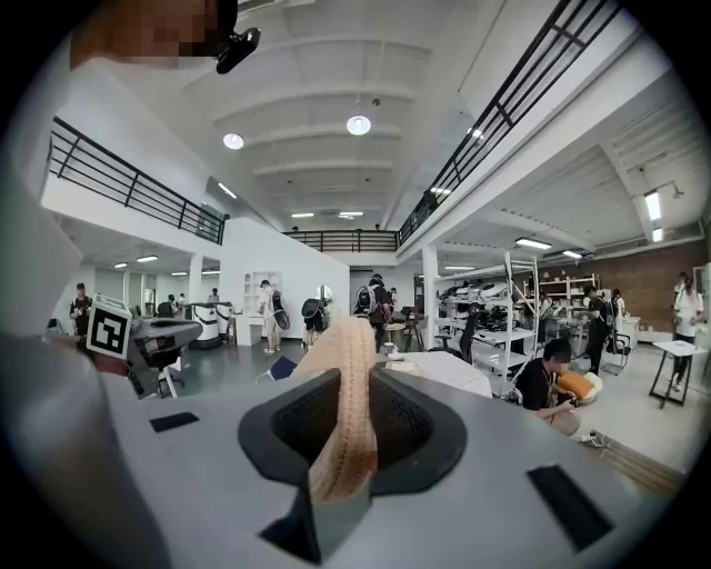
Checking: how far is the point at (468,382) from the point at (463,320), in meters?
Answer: 2.169
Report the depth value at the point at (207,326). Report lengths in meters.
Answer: 3.038
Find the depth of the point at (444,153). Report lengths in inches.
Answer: 176.8
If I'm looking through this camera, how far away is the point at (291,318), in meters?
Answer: 4.221
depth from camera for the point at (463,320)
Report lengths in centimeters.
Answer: 260.7
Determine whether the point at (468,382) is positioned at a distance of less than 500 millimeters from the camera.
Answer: no
